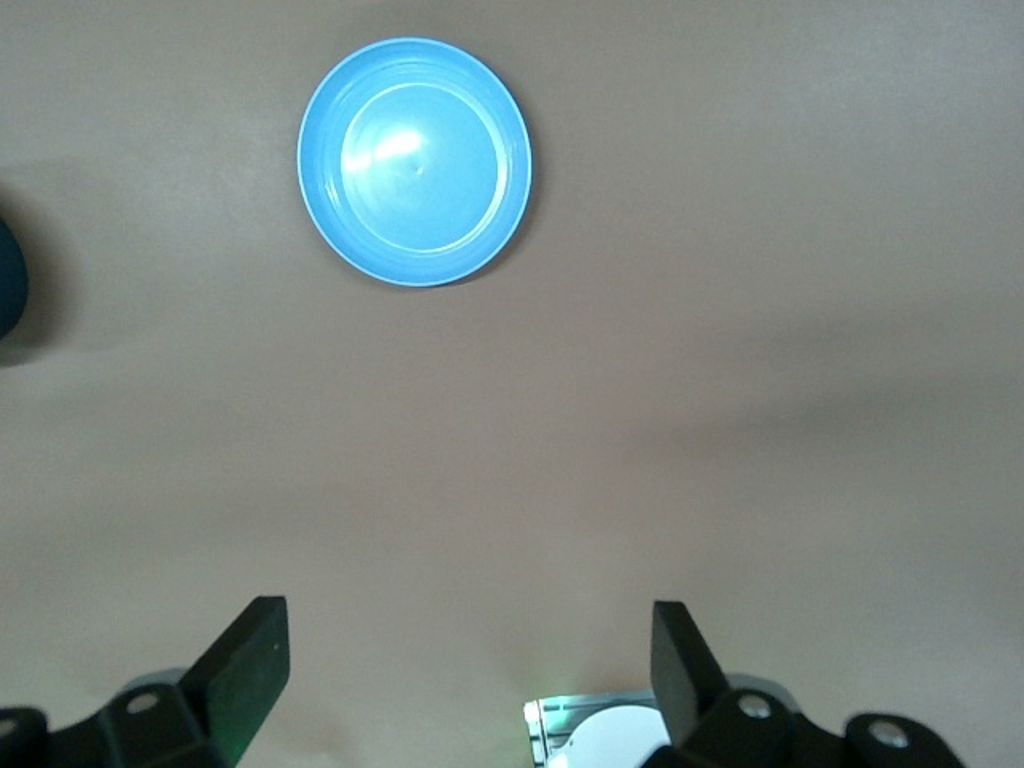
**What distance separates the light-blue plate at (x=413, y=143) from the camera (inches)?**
20.9in

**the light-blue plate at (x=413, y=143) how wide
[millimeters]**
199mm

